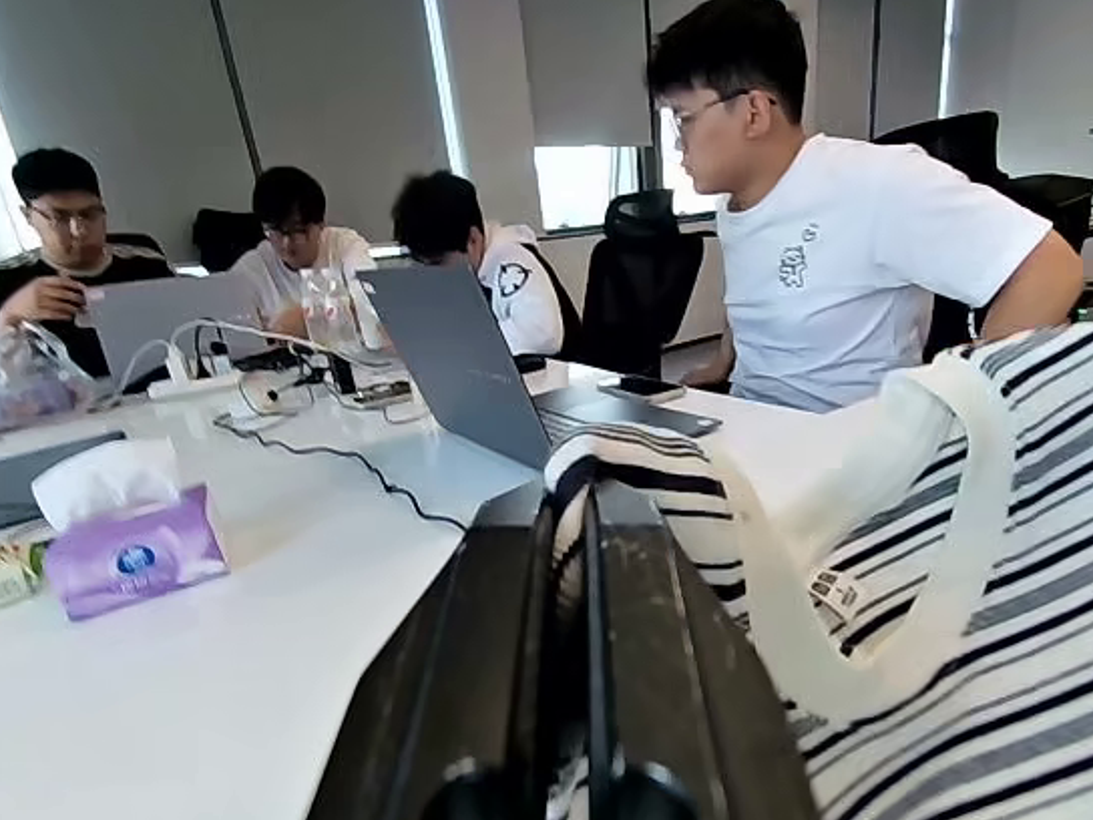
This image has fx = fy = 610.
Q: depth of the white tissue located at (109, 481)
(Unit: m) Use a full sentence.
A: The range from the camera to the white tissue located at (109, 481) is 0.507 meters.
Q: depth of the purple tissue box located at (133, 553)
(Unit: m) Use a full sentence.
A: The range from the camera to the purple tissue box located at (133, 553) is 0.479 meters.
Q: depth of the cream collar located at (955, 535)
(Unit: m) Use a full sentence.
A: The range from the camera to the cream collar located at (955, 535) is 0.151 meters.
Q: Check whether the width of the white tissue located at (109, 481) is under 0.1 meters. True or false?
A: True
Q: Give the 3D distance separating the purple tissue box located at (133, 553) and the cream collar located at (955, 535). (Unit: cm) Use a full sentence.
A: In the real scene, the purple tissue box located at (133, 553) and the cream collar located at (955, 535) are separated by 55.8 centimeters, point to point.
